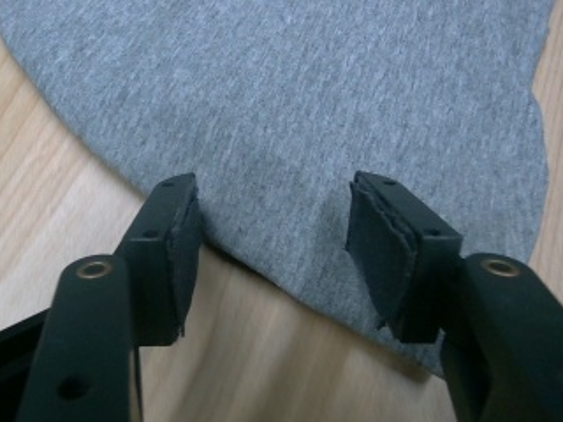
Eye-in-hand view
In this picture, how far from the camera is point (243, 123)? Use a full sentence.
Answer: Point (243, 123) is at a depth of 109 millimetres.
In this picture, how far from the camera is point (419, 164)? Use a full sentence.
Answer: Point (419, 164) is at a depth of 112 millimetres.
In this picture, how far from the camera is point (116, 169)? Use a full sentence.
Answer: Point (116, 169) is at a depth of 110 millimetres.
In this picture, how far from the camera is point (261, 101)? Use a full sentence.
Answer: Point (261, 101) is at a depth of 113 millimetres.
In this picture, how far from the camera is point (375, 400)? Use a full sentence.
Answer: Point (375, 400) is at a depth of 98 millimetres.
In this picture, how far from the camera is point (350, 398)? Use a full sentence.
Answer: Point (350, 398) is at a depth of 97 millimetres.
